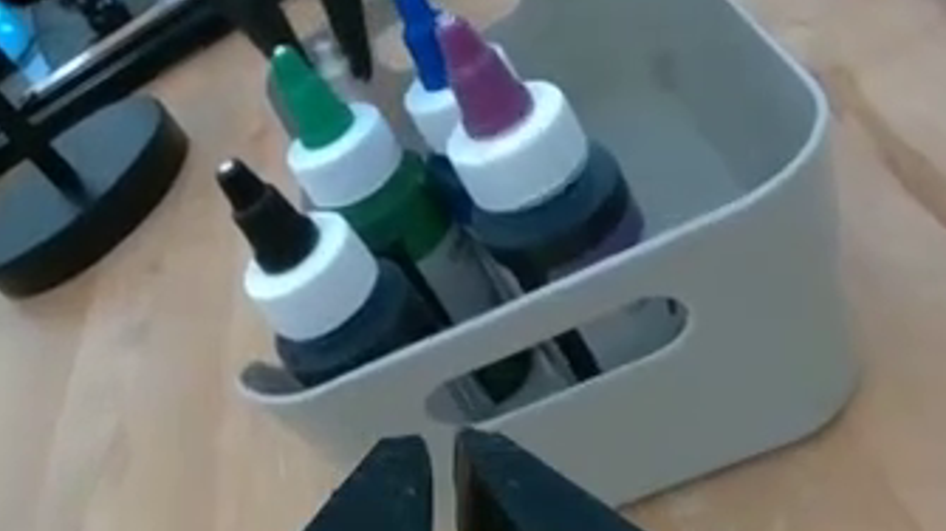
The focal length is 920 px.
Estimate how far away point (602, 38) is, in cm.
34.5
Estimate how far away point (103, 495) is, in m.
0.367
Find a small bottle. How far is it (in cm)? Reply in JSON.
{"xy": [554, 218], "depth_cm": 20.4}
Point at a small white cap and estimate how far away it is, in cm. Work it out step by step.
Location: (312, 297)
Endpoints: (265, 318), (359, 242)
Span in the image = √((359 - 265)² + (318 - 242)²) = 121 px
Physical span ≈ 2.7 cm
Distance = focal length · physical span / span in the image = 920 · 2.7 / 121 = 20.5 cm
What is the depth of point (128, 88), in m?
0.719
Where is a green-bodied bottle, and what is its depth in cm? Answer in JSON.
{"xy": [360, 176], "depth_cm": 23.7}
